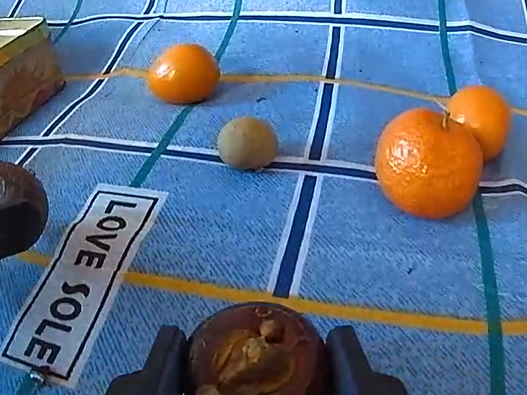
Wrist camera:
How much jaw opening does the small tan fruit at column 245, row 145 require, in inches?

The small tan fruit at column 245, row 145: about 1.1 inches.

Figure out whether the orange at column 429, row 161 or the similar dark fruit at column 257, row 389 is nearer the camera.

That's the similar dark fruit.

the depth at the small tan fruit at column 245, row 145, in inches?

I'd say 7.7 inches.

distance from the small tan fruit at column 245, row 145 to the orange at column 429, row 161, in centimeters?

I'd say 8.0 centimeters.

